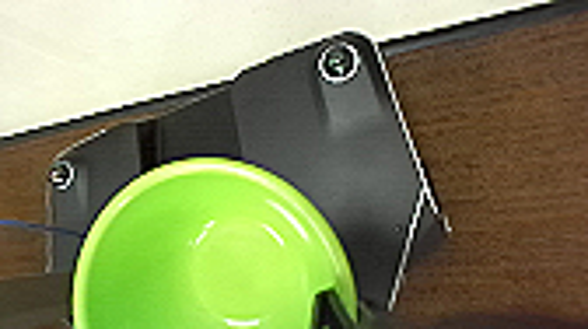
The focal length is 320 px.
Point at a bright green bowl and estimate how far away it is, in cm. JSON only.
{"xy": [211, 253], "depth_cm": 18.7}
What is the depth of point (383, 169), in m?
0.392
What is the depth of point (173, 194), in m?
0.179
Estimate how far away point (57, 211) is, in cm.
59.4
